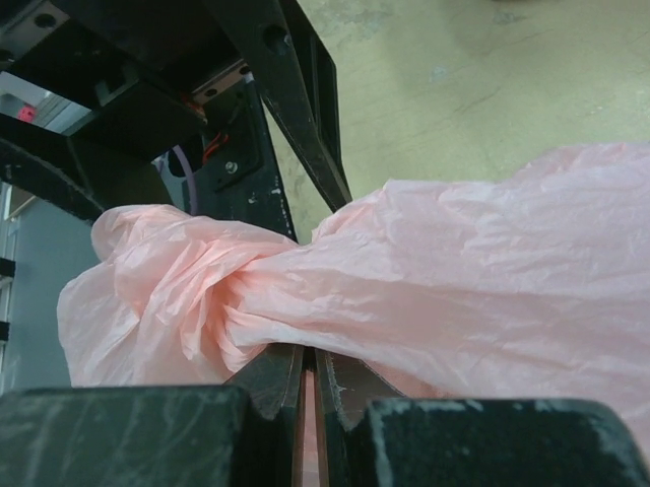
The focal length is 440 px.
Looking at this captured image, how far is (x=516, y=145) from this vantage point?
339 millimetres

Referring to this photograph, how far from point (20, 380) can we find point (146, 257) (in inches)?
24.00

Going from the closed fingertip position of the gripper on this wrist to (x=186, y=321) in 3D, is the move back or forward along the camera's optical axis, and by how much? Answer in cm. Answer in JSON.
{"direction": "back", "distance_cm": 2.0}

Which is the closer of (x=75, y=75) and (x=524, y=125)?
(x=75, y=75)

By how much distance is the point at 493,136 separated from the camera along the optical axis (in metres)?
0.352

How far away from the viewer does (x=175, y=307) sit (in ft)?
0.419

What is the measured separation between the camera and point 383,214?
144 millimetres

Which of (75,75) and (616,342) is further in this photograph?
(75,75)

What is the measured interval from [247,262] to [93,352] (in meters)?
0.070

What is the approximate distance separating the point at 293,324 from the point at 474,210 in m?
0.072

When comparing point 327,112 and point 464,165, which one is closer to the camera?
point 327,112

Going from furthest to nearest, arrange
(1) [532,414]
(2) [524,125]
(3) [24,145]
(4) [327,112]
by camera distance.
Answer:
(2) [524,125]
(4) [327,112]
(3) [24,145]
(1) [532,414]

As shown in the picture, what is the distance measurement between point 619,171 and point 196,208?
437 millimetres

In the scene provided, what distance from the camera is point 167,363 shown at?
12.9 cm

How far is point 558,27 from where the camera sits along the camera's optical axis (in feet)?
1.154

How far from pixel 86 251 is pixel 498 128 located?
1.773 feet

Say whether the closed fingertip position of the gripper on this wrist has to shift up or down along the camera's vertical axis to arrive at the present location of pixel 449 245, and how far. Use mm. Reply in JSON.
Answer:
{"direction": "up", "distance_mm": 28}

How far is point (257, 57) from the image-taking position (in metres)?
0.148

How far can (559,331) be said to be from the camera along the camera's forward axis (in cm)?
13.2

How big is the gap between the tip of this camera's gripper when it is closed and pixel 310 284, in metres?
0.030

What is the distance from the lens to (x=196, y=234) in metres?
0.136

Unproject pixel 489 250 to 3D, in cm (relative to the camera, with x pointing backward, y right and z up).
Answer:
(-13.7, 5.1, -0.2)

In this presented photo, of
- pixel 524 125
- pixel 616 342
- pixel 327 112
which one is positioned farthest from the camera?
pixel 524 125

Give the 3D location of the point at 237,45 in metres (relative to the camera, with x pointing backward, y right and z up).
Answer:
(-0.144, -0.029, 0.065)

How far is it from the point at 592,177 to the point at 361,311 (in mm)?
89

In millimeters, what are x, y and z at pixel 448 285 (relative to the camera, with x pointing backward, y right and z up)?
(-128, 35, -12)

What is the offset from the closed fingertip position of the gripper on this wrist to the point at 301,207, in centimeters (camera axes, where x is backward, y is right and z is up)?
(-28.5, -1.9, 6.3)
